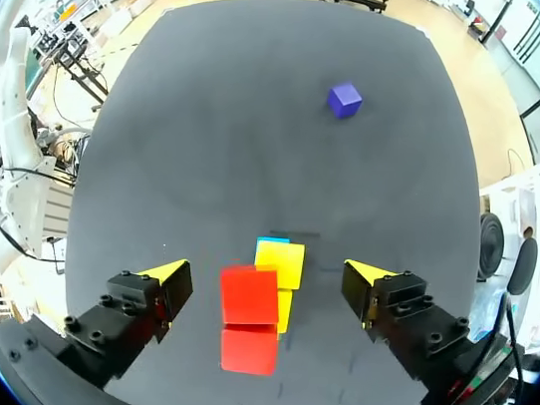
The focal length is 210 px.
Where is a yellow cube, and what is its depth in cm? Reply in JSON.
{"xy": [282, 256], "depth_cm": 12.7}
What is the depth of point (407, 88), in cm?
26.4
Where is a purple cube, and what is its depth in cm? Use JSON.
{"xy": [344, 99], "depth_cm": 22.6}
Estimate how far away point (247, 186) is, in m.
0.235
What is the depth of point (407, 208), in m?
0.221
